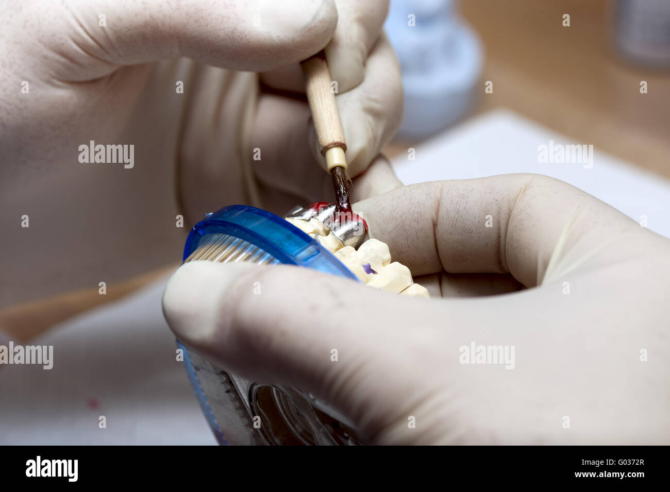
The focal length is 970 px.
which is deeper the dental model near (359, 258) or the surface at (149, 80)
The surface at (149, 80).
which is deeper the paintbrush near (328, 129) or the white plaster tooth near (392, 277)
The paintbrush.
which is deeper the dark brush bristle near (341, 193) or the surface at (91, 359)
The surface at (91, 359).
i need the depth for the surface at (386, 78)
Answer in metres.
0.251 m from the camera.
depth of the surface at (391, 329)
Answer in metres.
Roughly 0.163 m.
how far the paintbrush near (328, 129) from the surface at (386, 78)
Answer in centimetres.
About 3.7 cm apart.
